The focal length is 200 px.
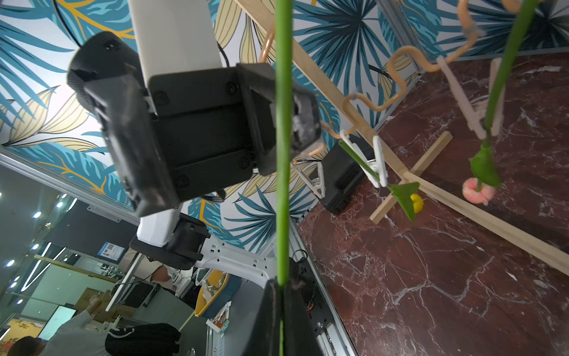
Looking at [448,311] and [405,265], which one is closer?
[448,311]

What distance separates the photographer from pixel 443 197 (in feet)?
1.32

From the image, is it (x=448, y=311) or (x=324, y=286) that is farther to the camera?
(x=324, y=286)

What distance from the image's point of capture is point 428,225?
44.0 centimetres

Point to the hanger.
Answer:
[390,63]

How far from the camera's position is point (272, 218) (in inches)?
33.19

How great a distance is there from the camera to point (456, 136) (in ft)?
1.60

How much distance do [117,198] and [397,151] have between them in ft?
2.96

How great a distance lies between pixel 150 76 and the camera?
10.9 centimetres

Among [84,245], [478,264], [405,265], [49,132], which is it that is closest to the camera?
[478,264]

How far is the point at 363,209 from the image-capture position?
1.930ft

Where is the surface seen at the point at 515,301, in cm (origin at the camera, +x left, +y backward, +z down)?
(-35.5, -30.0, 17.7)

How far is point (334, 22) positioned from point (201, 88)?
0.68 meters

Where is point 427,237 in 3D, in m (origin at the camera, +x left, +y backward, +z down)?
(-0.318, -0.428, 0.125)

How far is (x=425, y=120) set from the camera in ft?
1.89

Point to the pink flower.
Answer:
[480, 195]

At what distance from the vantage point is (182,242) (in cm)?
41.7

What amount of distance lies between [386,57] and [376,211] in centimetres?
52.5

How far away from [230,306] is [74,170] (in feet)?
2.31
